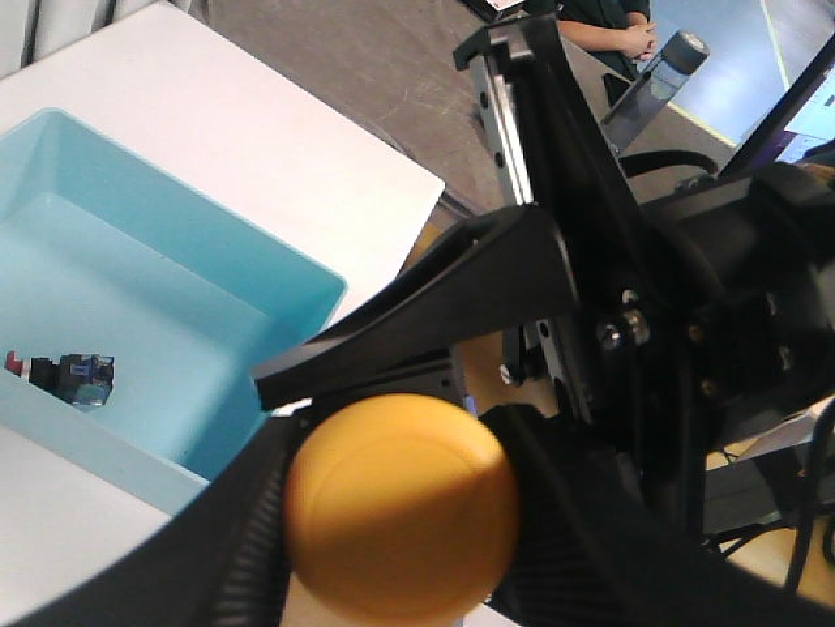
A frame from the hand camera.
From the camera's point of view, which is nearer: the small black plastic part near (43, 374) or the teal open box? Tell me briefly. The nearer one is the small black plastic part.
